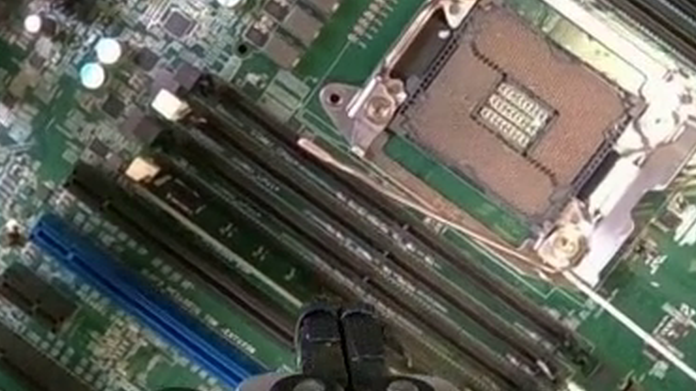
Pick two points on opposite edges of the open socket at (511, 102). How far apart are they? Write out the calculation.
True span ~ 8.5 cm
Opposite edges: (404, 35), (651, 189)
Apparent span = sqrt((651 - 404)**2 + (189 - 35)**2) = 291 px
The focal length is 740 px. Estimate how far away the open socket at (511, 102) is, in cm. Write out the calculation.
Distance = focal length * true span / apparent span = 740 * 8.5 / 291 = 21.6 cm
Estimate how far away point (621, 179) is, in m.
0.219
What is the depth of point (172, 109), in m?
0.217
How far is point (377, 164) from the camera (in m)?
0.231
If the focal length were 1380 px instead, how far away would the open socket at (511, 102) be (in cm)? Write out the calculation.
Distance = focal length * true span / apparent span = 1380 * 8.5 / 291 = 40.3 cm
